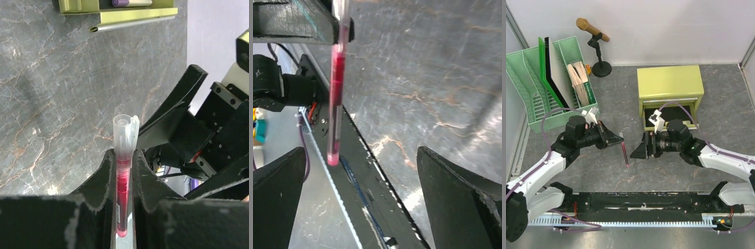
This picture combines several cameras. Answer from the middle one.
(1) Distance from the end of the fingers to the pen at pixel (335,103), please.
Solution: 3.7 centimeters.
